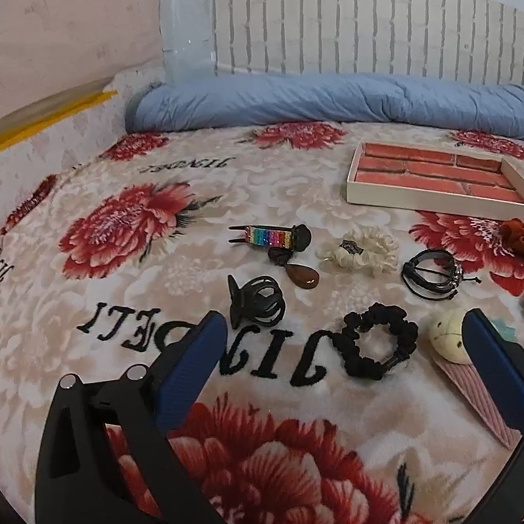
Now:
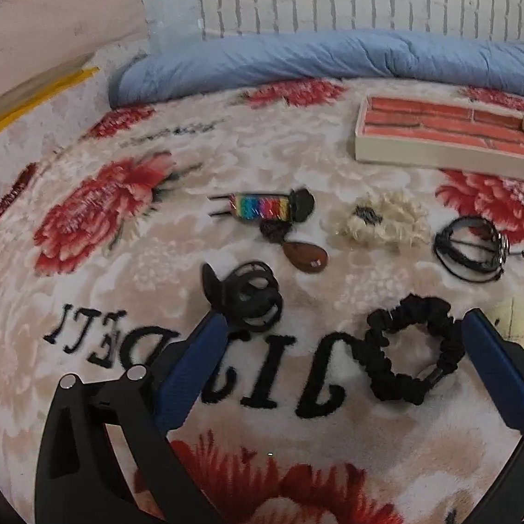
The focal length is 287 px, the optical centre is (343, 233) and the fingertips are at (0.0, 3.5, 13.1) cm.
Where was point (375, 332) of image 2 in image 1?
[350, 329]
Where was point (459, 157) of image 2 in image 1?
[434, 201]
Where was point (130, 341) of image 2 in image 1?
[163, 331]
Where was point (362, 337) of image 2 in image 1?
[340, 331]
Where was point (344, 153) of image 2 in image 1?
[338, 195]
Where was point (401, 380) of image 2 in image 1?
[366, 362]
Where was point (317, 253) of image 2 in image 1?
[312, 274]
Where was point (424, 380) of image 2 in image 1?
[384, 364]
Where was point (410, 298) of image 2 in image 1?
[376, 306]
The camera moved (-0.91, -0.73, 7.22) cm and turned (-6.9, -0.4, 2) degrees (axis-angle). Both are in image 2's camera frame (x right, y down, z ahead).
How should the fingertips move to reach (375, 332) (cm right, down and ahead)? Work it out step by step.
Same point in image 1: (350, 329)
Lens distortion: small
Corrected for the turn = (350, 329) rotated by (6.9, 0.4, -2) degrees = (354, 292)
Parallax in y = 292 - 332 = -40 px
Pixels from centre = 292 - 233 = 59 px
Depth = (focal length * move down - pixels from centre * move ahead) / parallax = (287 * (-0.73) - 59 * 7.22) / (-40) = (-209.51 - 425.98) / (-40) = -635.49 / (-40) = 15.9 cm
Right of the camera: about 1.9 cm
Down from the camera: about 5.8 cm
From the fingertips = (right, down, depth) - fingertips = (1.9, 5.8, 15.9) - (0.0, 3.5, 13.1) = (1.9, 2.3, 2.8) cm
Would closing now pinch that exact spot? no
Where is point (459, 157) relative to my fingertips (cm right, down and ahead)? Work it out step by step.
Same point in image 1: (434, 201)
Lens distortion: too large to triangulate
Depth by eye: about 31.3 cm
Right of the camera: about 13.9 cm
Down from the camera: about -9.0 cm
From the fingertips = (right, down, depth) - fingertips = (13.9, -9.0, 31.3) - (0.0, 3.5, 13.1) = (13.9, -12.5, 18.2) cm
Would closing now pinch that exact spot? no
